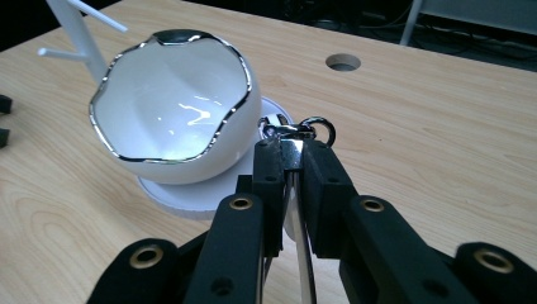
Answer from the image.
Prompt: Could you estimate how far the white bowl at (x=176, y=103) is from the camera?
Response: roughly 11 in

